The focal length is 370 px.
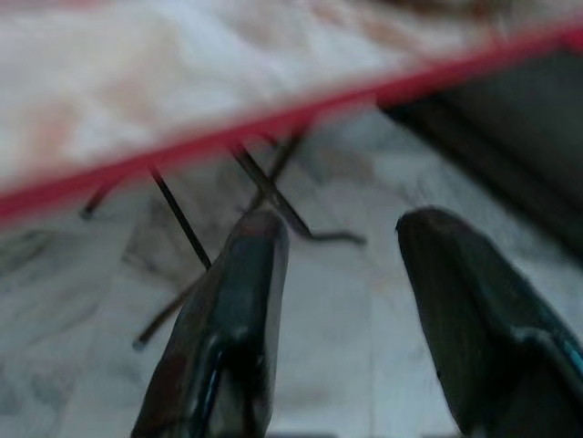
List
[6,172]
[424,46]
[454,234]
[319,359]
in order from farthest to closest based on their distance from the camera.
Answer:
[319,359]
[424,46]
[6,172]
[454,234]

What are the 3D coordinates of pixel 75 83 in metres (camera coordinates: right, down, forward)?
(-0.098, -0.063, 0.165)

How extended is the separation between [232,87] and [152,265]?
831 mm

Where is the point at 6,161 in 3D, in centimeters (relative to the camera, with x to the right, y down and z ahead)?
(-10.4, -2.2, 13.3)

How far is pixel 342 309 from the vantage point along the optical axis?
3.041 ft

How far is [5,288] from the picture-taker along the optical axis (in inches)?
33.67

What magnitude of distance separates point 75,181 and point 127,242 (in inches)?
35.46

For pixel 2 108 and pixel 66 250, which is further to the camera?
pixel 66 250

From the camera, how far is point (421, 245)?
8.8cm

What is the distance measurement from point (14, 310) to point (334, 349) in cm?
73.8

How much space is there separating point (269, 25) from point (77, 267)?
880 mm

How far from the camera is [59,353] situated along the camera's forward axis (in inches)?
31.54

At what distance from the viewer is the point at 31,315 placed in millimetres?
834

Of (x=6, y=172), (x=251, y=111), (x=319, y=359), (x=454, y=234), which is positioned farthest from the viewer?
(x=319, y=359)

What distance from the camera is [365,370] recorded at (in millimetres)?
852

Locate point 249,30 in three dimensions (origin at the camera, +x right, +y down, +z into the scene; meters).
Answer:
(-0.026, -0.114, 0.217)

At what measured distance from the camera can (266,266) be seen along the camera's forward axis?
0.068 meters

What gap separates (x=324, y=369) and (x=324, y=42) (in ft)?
2.512

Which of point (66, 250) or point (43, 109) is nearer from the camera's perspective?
point (43, 109)

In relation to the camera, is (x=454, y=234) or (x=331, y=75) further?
(x=331, y=75)

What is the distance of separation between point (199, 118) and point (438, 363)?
0.133m

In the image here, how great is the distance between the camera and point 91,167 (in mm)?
134

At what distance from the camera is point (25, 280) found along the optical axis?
871 millimetres
